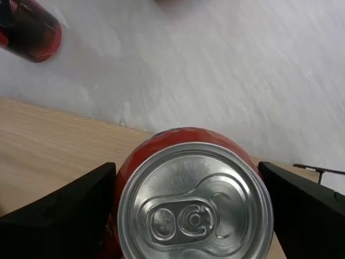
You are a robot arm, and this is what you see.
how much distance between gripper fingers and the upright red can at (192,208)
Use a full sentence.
Distance from the claw tips to the upright red can at (192,208) is estimated at 0.030 metres.
